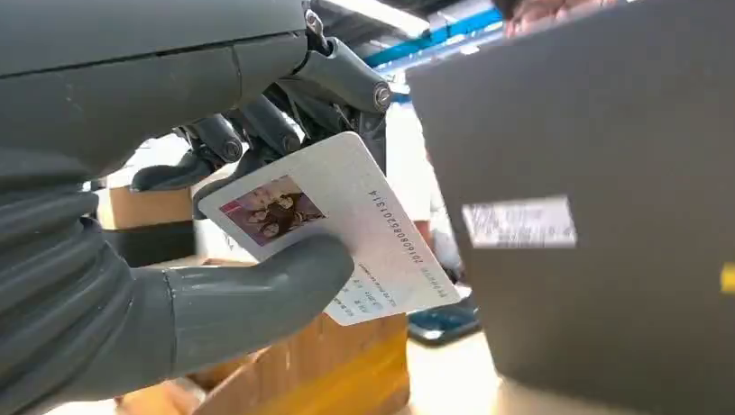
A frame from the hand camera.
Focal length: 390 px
the surface at x=474, y=278/the surface at x=187, y=209 farther from lens:
the surface at x=187, y=209
estimated 3D distance, the surface at x=474, y=278 to the surface at x=187, y=209:
41.6 inches
the surface at x=362, y=332 range from camera:
10.4 inches
more distant of the surface at x=110, y=200 / the surface at x=350, y=334:
the surface at x=110, y=200
Distance (the surface at x=110, y=200, the surface at x=350, y=334):
40.4 inches
